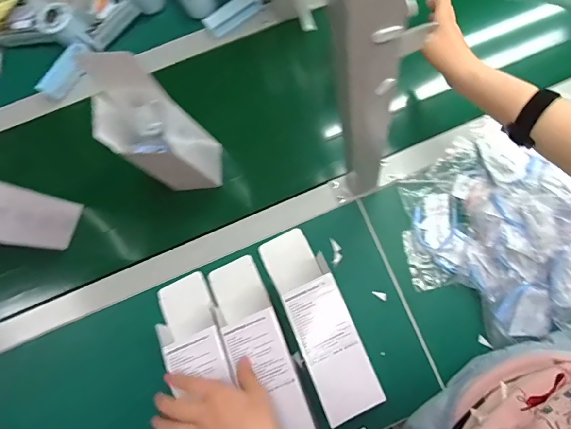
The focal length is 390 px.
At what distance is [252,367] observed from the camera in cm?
49.8

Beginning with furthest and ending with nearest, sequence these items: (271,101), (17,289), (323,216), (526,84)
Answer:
(17,289), (271,101), (323,216), (526,84)

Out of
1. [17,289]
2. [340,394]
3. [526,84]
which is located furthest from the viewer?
[17,289]

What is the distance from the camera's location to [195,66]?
782mm

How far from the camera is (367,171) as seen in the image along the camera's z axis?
575 millimetres

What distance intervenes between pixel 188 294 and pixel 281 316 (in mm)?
171

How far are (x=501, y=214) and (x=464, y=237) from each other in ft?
0.203

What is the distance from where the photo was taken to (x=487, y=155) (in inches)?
21.40

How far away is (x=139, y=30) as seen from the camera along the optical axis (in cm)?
71.3

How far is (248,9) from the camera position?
65.1 cm

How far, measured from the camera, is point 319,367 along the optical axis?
483 mm

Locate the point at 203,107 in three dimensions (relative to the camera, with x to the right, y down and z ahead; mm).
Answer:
(-165, -227, 830)

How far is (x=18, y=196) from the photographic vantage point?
0.558 metres

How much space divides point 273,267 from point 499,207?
1.089ft

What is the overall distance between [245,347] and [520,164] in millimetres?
454

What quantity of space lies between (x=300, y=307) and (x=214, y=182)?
236 mm

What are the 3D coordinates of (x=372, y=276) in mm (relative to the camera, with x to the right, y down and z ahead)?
(130, 88, 560)

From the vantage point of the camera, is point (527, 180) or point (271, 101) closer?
point (527, 180)

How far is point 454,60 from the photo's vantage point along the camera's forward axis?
0.409 metres

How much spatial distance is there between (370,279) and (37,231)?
1.522ft

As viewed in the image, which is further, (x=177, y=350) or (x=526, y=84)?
(x=177, y=350)

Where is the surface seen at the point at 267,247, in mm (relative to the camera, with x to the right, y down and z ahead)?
(-21, 46, 585)

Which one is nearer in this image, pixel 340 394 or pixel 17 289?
pixel 340 394
